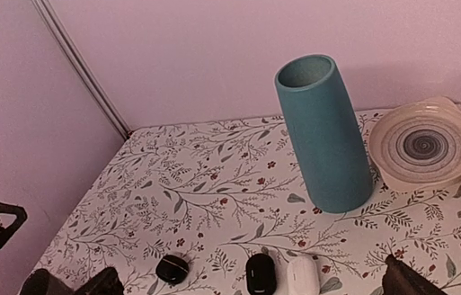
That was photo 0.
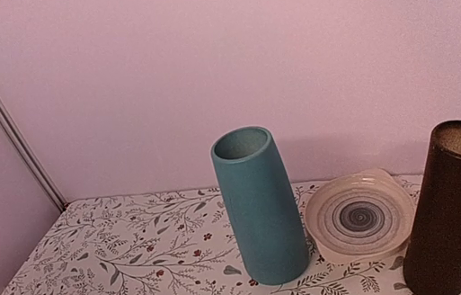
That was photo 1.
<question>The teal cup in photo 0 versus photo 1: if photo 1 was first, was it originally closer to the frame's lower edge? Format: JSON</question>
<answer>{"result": "yes"}</answer>
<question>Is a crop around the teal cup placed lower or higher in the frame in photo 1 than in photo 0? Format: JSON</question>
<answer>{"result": "lower"}</answer>
